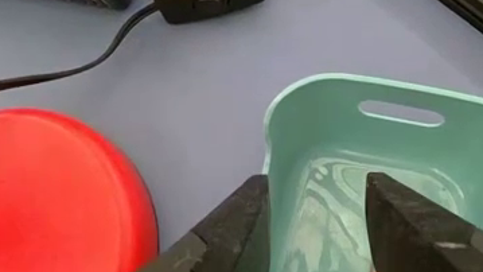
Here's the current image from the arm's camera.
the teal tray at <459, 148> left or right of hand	Right.
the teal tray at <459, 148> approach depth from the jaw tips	3.0 in.
